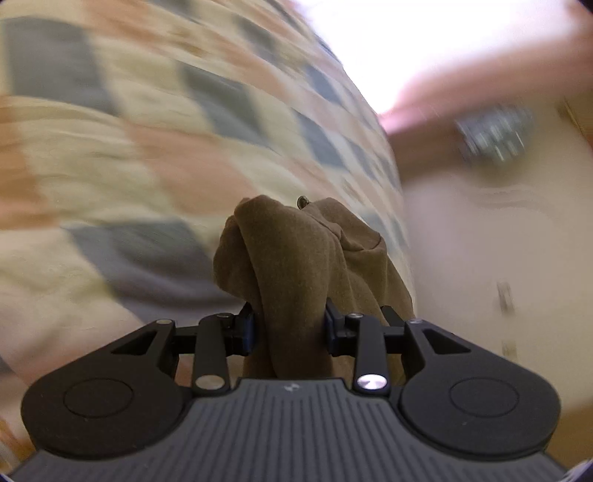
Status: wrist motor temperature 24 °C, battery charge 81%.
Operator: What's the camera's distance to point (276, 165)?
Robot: 436mm.
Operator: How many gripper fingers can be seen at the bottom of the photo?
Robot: Two fingers
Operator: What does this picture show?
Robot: A black two-fingered gripper holds up a piece of brown fabric beside a surface covered in a multicoloured checked cloth.
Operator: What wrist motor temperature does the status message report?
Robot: The wrist motor temperature is 24 °C.
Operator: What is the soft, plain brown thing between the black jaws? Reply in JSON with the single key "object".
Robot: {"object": "piece of brown fabric"}
